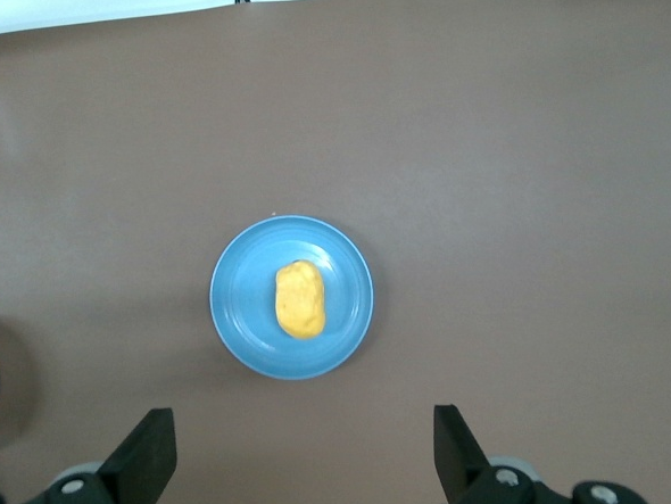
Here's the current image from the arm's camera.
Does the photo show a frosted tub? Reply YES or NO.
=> NO
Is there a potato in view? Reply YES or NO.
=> YES
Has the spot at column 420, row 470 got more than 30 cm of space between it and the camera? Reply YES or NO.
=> YES
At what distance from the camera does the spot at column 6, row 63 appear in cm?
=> approx. 55.7 cm
